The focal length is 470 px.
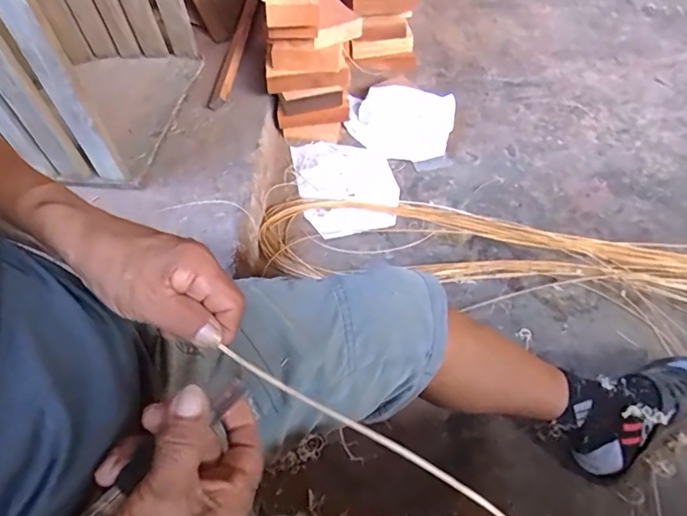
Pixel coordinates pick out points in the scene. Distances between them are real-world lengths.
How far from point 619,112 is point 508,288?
1.984 ft

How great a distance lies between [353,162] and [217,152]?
0.30 meters

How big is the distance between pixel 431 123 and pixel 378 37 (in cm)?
32.4

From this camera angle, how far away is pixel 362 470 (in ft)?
2.22

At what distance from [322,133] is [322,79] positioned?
0.13 metres

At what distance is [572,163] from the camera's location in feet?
3.38

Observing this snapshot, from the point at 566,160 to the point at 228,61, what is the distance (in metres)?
0.81

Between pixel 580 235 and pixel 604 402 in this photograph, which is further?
pixel 580 235

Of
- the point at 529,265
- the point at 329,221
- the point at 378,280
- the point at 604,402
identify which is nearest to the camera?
the point at 378,280

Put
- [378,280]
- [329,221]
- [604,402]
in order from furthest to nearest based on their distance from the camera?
[329,221], [604,402], [378,280]

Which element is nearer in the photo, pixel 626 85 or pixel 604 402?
pixel 604 402

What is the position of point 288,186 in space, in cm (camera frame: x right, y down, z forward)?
(-12.0, -15.7, 102.2)

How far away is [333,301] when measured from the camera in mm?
461

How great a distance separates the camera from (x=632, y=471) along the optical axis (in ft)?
2.21

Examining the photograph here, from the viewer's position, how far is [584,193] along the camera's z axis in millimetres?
978

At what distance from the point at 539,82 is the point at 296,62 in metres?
0.64

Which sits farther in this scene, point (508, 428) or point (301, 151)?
point (301, 151)

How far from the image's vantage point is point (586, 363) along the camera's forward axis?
75.8cm

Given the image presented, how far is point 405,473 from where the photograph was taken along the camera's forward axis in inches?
26.23

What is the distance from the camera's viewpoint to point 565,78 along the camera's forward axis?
1218mm

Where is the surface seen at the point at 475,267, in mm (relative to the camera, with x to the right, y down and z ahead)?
(239, 16, 874)

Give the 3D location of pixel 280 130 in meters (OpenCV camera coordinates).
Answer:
(-0.150, -0.300, 1.099)

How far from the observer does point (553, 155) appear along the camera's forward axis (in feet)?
3.43
